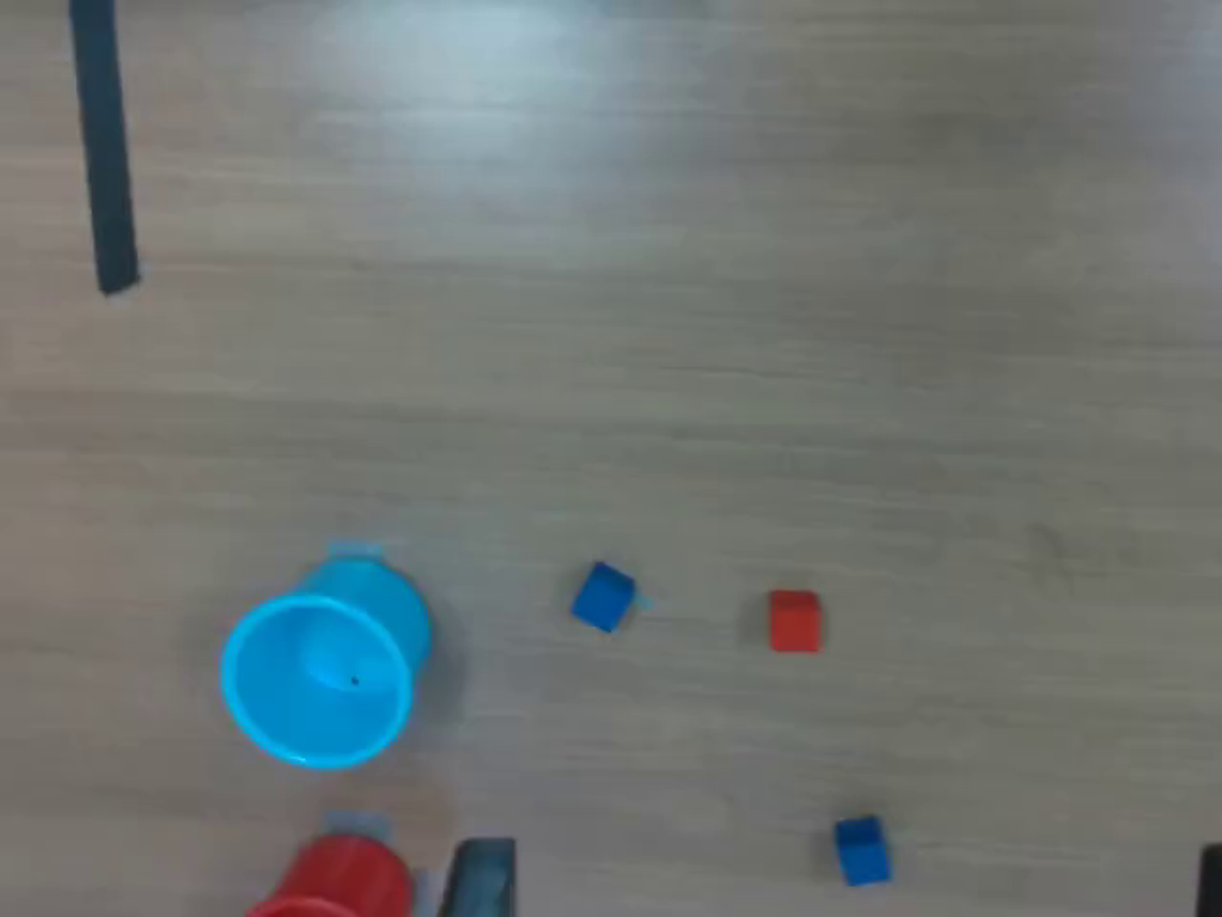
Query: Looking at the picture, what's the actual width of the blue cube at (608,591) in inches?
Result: 1.0 in
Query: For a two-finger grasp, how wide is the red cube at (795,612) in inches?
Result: 1.0 in
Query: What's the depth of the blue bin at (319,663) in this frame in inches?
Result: 26.5 in
